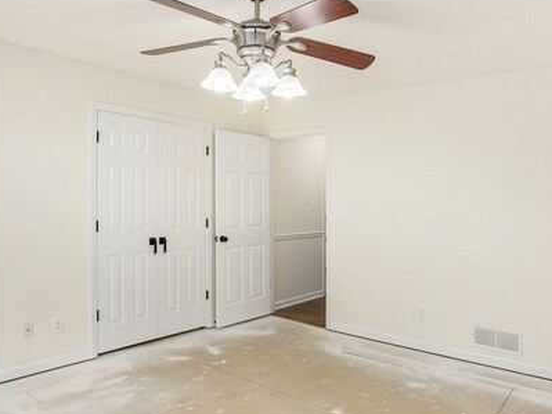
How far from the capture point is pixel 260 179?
16.7ft

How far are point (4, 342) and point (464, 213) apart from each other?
3.71 meters

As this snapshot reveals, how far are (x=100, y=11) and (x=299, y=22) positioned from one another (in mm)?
1368

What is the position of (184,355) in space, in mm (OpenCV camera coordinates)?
(-772, 1254, 3927)

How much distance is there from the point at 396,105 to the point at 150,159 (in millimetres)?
2362

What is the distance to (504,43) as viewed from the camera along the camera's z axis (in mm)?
2945

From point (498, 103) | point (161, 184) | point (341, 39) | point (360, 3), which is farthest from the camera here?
point (161, 184)

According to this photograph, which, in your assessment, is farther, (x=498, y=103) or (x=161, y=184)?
(x=161, y=184)

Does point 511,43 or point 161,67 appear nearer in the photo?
point 511,43

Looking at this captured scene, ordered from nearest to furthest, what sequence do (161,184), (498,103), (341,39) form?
(341,39) → (498,103) → (161,184)

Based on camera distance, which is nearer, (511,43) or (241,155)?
(511,43)

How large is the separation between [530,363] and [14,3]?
432 centimetres

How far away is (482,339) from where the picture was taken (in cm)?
376

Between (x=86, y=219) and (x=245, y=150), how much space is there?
184 cm

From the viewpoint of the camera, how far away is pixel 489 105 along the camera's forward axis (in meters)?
3.67

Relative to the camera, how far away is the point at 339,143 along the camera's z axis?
464 centimetres

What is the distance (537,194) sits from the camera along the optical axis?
3.45 meters

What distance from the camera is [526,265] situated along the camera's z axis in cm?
353

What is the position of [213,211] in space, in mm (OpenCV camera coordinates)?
(-644, 37, 4733)

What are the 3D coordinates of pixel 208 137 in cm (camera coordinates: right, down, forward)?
(-69, -72, 463)

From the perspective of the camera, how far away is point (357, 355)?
3948 millimetres

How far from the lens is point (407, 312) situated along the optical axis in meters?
4.18

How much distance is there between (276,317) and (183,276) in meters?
1.27
